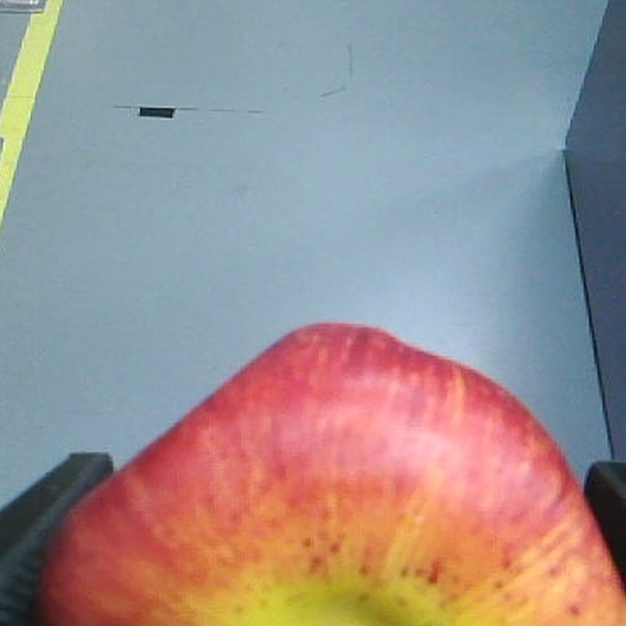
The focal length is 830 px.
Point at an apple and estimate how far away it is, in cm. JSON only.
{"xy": [338, 420], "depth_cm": 9.5}
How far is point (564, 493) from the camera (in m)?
0.098
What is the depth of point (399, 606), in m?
0.091
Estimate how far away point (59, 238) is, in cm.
135.5
